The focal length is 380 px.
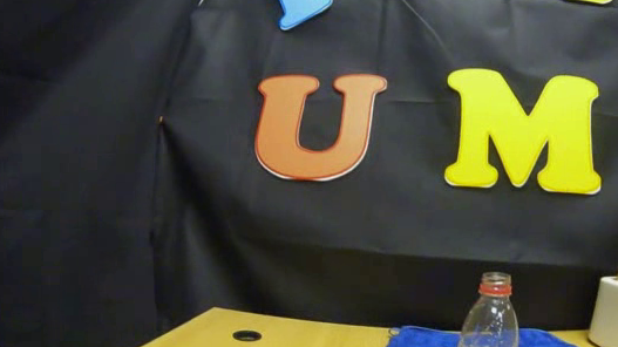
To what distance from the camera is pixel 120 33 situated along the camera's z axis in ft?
2.356

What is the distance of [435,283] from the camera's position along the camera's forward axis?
672 millimetres

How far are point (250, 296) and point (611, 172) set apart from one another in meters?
0.852

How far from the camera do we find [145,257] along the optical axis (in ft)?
2.519

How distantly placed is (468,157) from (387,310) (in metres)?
0.394

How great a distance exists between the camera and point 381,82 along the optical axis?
81.1 centimetres

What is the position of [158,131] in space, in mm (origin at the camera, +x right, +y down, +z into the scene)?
(-359, -120, 831)

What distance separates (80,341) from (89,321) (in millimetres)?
55

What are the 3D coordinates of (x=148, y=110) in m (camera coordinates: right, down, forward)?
(-0.378, -0.174, 0.804)

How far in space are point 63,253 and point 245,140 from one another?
477 mm

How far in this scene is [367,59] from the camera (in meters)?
0.838

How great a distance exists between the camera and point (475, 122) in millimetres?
715

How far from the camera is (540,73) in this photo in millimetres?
689

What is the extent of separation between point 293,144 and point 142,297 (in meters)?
0.515

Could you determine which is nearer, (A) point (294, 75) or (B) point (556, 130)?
(B) point (556, 130)

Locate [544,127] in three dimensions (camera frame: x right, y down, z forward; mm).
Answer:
(484, -128, 663)

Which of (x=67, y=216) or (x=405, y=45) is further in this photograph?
(x=405, y=45)

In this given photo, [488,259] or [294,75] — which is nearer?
[488,259]

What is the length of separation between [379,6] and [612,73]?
0.608 m

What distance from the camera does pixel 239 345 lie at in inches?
21.90

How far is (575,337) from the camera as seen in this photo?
0.550m
